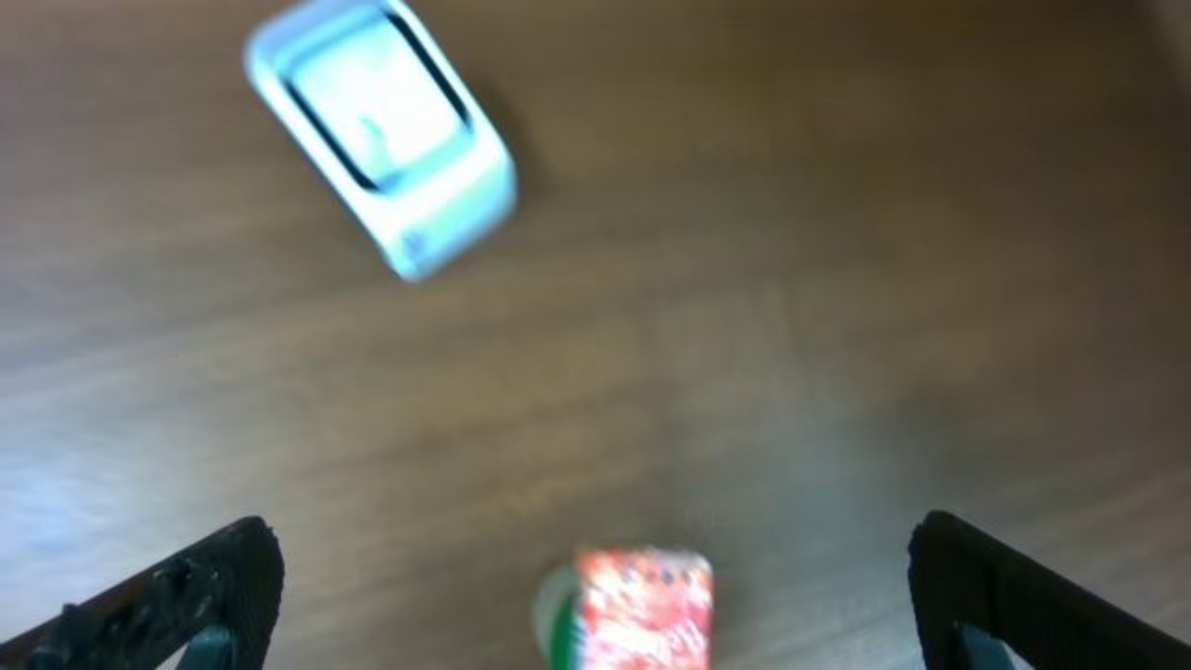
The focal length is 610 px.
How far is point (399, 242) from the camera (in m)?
0.323
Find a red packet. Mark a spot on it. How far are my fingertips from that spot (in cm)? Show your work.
Where the fingertips would meet: pixel (590, 550), depth ≈ 9.5 cm
Red packet: pixel (642, 587), depth ≈ 24.6 cm
Ahead = object depth - fingertip depth = 24.6 - 9.5 = 15.1 cm
Right of the fingertips ≈ 2.0 cm
Down from the fingertips ≈ 6.8 cm
Total distance = √(ahead² + right² + down²) = √(15.1² + 2.0² + 6.8²) = 16.7 cm
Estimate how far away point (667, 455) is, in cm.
37.4
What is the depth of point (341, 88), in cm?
29.9
